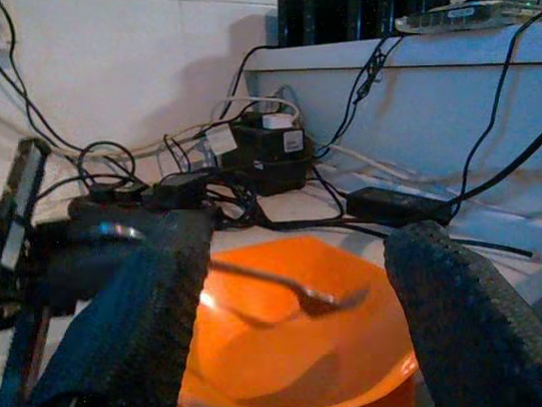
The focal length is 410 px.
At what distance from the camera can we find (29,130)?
0.64 meters

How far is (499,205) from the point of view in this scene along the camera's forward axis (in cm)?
44.7

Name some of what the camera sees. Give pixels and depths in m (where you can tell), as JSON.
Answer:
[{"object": "bowl", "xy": [285, 371], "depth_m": 0.279}, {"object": "thin metal fork", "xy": [300, 296]}]

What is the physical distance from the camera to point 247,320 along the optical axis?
32.4cm

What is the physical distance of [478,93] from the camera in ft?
1.42

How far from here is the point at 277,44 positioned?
2.712 ft

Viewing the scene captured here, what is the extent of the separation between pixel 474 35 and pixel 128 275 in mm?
469

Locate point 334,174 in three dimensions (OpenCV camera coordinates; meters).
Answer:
(0.106, -0.048, 0.663)

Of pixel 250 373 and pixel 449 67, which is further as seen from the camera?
pixel 449 67

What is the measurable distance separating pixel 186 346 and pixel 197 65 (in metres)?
0.77

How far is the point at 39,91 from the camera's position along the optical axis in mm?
635

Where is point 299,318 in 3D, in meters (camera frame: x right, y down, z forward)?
(0.023, 0.094, 0.325)

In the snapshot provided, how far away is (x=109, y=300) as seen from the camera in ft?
0.22

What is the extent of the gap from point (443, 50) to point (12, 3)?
61.2cm

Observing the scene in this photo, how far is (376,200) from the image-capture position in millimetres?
531

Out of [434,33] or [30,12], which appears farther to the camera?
[30,12]

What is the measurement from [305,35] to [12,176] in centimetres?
63.0

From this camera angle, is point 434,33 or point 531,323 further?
point 434,33
